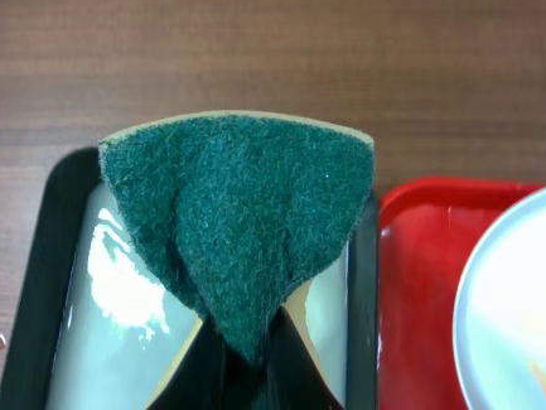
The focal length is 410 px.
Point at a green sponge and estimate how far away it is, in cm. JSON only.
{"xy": [240, 184], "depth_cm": 8.0}
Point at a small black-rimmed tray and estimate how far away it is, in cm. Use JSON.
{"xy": [105, 329], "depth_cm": 24.6}
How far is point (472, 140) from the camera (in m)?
0.273
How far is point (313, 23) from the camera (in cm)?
30.8
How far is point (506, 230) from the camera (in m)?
0.243
